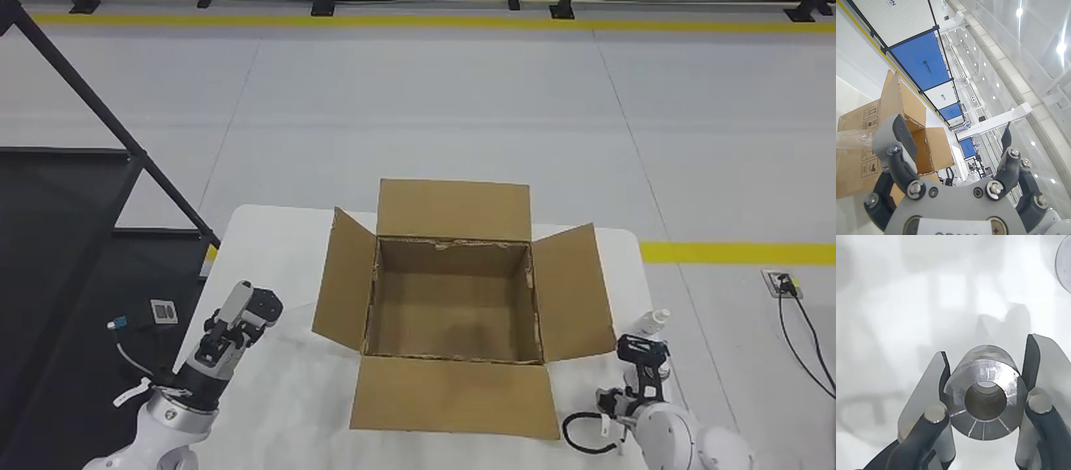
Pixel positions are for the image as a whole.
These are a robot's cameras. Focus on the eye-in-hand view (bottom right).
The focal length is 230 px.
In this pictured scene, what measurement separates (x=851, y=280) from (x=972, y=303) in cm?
8.9

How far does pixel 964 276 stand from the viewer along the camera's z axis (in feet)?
0.522

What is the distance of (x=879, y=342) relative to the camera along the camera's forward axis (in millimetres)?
191

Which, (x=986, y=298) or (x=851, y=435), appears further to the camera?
(x=851, y=435)

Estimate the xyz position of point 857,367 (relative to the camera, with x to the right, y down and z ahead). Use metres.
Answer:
(-0.077, 0.014, 0.204)

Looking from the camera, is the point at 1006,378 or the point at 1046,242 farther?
the point at 1046,242

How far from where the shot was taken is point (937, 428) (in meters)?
0.081

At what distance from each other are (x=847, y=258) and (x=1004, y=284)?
0.368 ft

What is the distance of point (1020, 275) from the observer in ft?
0.492

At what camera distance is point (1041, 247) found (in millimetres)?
141

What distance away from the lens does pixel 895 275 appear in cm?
17.0

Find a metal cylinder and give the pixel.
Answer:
(986,398)

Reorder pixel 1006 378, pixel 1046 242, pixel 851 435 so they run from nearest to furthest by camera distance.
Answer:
pixel 1006 378 < pixel 1046 242 < pixel 851 435

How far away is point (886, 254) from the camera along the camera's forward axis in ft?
0.548

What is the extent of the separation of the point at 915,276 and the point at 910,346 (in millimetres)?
52

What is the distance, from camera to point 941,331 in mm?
177

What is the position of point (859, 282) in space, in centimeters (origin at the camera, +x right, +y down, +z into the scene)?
(-6.8, -4.9, 17.8)

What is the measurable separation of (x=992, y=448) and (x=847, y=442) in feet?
0.434
